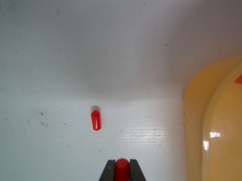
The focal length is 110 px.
**Does the end effector have to travel left to line up with the box at <235, 141>?
A) No B) Yes**
A

**In the direction the gripper is pointing, how far off is the box at <235, 141>?
A) 7.5cm B) 4.0cm**
B

